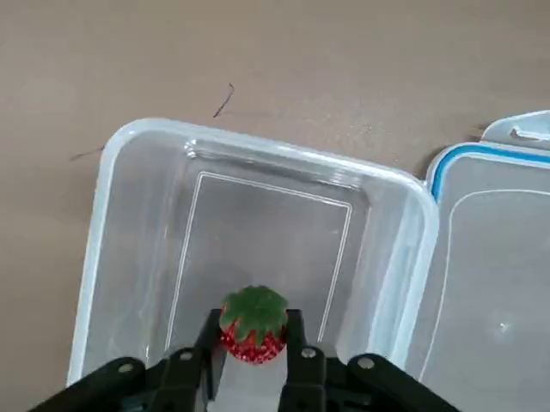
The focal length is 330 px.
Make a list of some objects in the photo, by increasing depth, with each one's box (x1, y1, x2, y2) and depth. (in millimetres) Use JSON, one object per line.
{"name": "clear plastic lid", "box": [406, 112, 550, 412], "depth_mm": 190}
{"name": "clear plastic container", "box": [68, 119, 438, 406], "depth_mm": 191}

